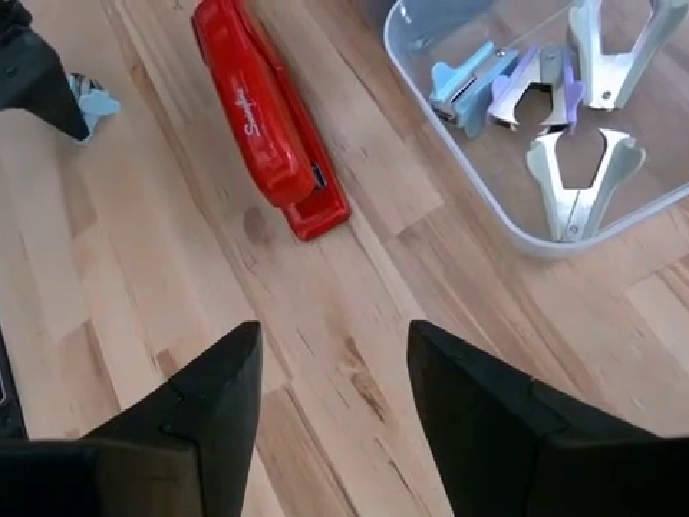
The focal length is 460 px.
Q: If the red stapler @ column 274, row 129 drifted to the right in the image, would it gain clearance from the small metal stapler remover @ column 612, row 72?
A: No.
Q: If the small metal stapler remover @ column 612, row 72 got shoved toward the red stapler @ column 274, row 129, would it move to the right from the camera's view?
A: No.
